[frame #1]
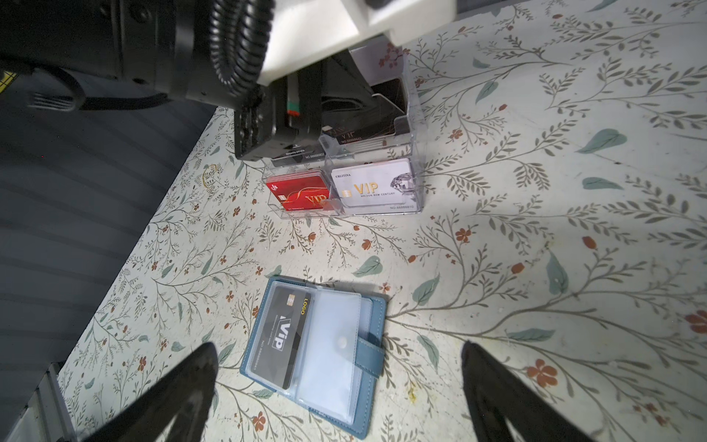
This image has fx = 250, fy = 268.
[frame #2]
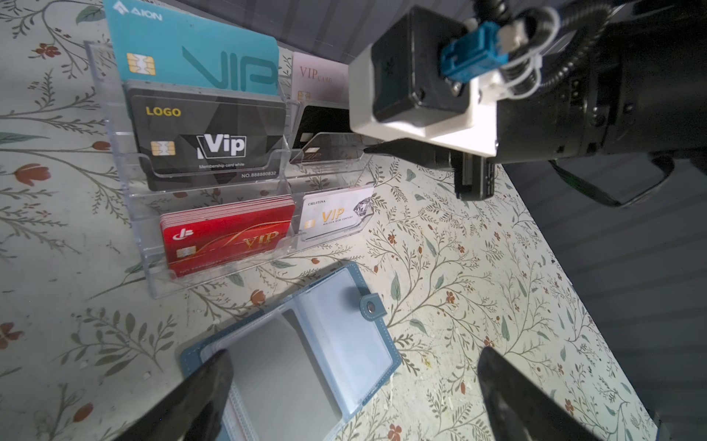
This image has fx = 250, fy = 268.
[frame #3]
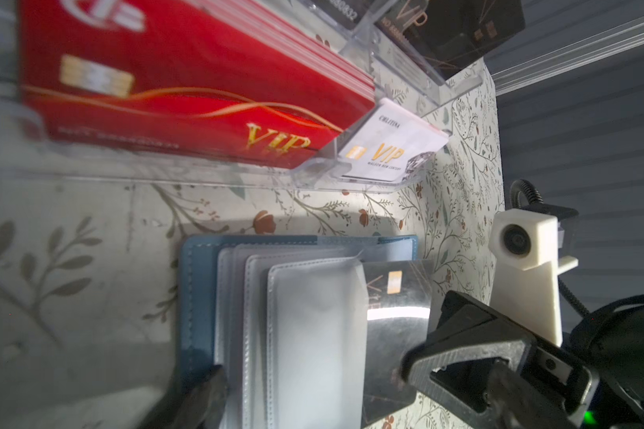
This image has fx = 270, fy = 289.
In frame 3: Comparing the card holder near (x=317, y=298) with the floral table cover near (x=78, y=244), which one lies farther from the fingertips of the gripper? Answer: the floral table cover
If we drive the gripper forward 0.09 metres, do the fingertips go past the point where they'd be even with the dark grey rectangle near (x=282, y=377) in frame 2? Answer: yes
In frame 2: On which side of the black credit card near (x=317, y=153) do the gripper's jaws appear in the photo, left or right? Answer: right
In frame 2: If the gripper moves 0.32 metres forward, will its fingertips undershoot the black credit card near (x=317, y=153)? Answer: no
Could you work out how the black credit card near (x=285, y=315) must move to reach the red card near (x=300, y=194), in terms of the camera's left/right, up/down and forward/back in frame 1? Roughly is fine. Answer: 0.01 metres right; 0.13 metres up; 0.04 metres forward
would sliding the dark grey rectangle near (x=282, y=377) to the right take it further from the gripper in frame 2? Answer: no
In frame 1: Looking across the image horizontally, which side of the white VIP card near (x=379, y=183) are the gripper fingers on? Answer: left
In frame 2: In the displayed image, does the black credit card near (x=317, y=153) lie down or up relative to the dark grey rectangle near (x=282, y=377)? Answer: up
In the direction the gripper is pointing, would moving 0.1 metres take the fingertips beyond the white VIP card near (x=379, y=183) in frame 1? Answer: no
